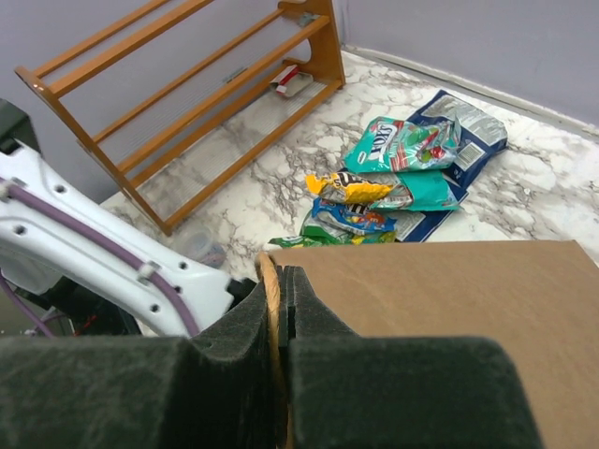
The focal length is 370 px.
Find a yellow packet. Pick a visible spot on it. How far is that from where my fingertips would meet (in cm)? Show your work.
Where the fingertips would meet: pixel (284, 271), depth: about 14.9 cm
Yellow packet: pixel (343, 187), depth: about 51.0 cm
Ahead = object depth - fingertip depth = 51.0 - 14.9 = 36.1 cm
Right of the fingertips: about 6.6 cm
Down from the fingertips: about -7.2 cm
Distance = sqrt(ahead^2 + right^2 + down^2) = sqrt(36.1^2 + 6.6^2 + (-7.2)^2) = 37.4 cm
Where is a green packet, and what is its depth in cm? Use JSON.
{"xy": [418, 191], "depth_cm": 51.4}
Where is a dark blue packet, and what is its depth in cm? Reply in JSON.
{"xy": [483, 139], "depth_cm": 55.5}
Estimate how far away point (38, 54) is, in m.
0.610
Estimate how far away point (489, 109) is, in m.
0.650
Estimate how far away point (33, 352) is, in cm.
3.3
